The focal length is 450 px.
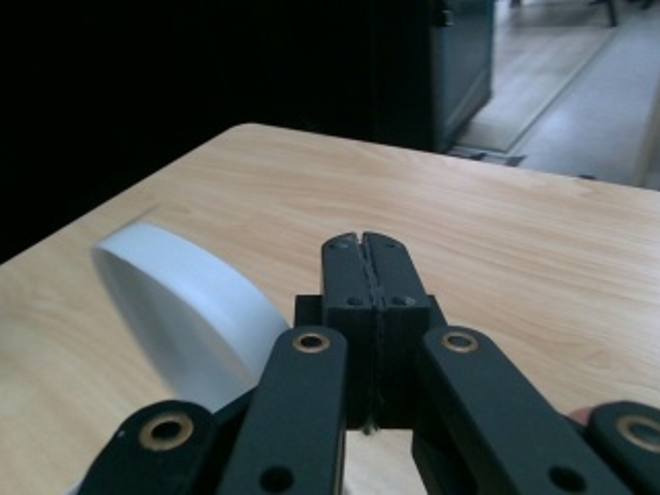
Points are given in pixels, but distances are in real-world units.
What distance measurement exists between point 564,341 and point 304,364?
0.25m

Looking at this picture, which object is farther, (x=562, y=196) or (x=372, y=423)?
(x=562, y=196)

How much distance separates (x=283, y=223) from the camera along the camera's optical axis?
1.363 feet

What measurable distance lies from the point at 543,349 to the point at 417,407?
8.57 inches

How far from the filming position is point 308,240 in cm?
38.9

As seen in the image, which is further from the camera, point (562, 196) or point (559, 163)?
point (559, 163)

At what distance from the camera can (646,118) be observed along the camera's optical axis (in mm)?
1610

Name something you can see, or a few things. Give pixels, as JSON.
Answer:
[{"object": "lid", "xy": [180, 300]}]

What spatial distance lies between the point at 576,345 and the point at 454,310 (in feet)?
0.24

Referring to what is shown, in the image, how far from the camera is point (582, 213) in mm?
353

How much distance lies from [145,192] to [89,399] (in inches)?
11.06

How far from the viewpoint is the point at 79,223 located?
1.600ft

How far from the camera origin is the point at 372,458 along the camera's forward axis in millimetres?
232

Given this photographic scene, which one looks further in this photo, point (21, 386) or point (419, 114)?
point (419, 114)

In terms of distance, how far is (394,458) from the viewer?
0.755 feet

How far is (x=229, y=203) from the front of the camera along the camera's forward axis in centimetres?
46.2

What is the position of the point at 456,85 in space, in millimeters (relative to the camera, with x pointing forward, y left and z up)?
(1583, -446, 571)

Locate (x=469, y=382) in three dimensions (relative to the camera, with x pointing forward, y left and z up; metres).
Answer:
(0.061, -0.019, -0.018)
